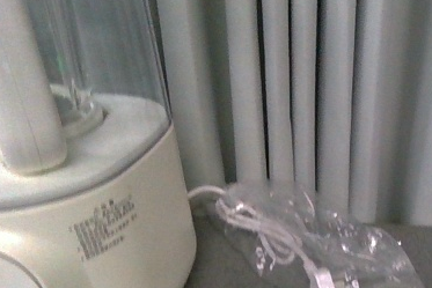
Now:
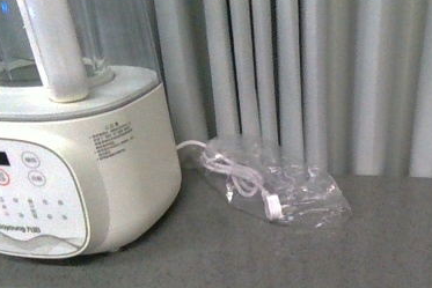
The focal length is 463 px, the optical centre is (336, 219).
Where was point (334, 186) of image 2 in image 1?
[403, 259]
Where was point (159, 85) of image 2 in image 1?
[169, 128]
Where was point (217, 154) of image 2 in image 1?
[239, 203]
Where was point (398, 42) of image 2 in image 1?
out of view
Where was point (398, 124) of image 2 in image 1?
out of view
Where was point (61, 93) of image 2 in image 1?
[24, 162]
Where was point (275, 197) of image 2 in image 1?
[326, 275]
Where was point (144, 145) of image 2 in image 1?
[151, 222]
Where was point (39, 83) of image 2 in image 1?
out of view
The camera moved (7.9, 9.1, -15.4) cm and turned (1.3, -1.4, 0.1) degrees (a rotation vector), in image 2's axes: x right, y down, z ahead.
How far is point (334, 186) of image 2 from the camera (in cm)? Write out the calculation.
Match in image 1: (403, 259)
Lens distortion: small
Without the rotation = (403, 259) rotated by (-1.3, 1.4, -0.1) degrees = (415, 270)
Shift in y = 270 - 186 = 84 px
Pixels from centre = 270 - 219 = 51 px
Depth = (focal length * move down - pixels from centre * move ahead) / shift = (463 * 9.1 - 51 * (-15.4)) / 84 = (4213.3 - (-785.4)) / 84 = 4998.7 / 84 = 59.5 cm
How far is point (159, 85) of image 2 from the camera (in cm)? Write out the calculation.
Match in image 1: (169, 128)
Lens distortion: small
Without the rotation = (169, 128) rotated by (-1.3, 1.4, -0.1) degrees = (182, 140)
Shift in y = 140 - 85 = 55 px
Pixels from centre = 140 - 219 = -79 px
Depth = (focal length * move down - pixels from centre * move ahead) / shift = (463 * 9.1 - (-79) * (-15.4)) / 55 = (4213.3 - 1216.6) / 55 = 2996.7 / 55 = 54.5 cm
